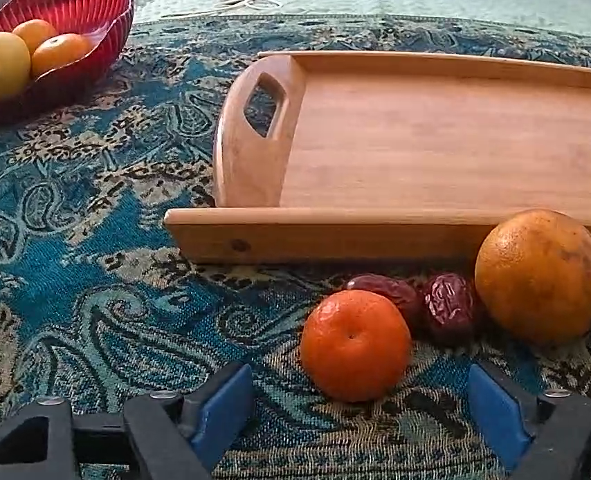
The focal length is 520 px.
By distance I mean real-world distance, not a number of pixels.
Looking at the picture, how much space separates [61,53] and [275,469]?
0.431 metres

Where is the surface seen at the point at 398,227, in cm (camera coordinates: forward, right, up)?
(20.5, 4.1, 0.5)

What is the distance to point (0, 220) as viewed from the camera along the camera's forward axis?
0.278 metres

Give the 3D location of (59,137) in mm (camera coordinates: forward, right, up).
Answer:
(364, -183, 78)

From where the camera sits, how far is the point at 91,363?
0.572 ft

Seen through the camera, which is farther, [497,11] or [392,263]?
[497,11]

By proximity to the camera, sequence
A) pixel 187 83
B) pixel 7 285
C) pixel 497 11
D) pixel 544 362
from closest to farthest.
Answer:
pixel 544 362 < pixel 7 285 < pixel 187 83 < pixel 497 11

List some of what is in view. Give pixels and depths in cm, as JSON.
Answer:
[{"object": "small mandarin", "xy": [354, 343], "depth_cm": 15.5}, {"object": "red bowl", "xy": [89, 7], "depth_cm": 52.1}, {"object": "empty wooden tray", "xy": [499, 140], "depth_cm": 30.3}, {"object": "patterned bedspread", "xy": [21, 250], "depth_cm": 24.9}]

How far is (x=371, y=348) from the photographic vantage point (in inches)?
6.07

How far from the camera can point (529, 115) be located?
33.6cm

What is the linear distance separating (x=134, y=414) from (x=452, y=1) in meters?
0.912

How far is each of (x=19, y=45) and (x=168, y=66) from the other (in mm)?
152

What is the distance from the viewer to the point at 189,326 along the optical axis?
0.196m

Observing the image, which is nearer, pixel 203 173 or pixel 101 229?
pixel 101 229

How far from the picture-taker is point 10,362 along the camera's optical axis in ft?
0.602

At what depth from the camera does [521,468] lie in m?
0.068

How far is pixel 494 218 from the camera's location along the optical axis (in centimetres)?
20.2

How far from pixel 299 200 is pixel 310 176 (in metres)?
0.025
